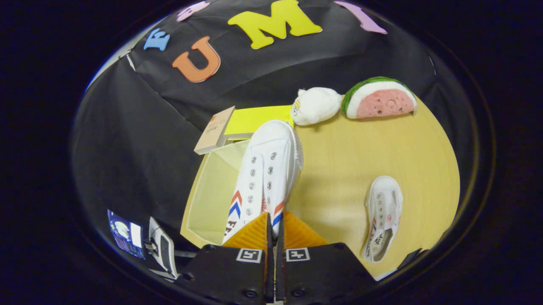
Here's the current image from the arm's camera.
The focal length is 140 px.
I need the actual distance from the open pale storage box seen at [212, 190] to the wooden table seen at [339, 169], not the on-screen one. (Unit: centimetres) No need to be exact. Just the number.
37
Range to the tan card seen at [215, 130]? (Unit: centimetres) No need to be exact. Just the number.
54
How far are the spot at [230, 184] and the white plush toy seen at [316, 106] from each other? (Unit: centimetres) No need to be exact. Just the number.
41
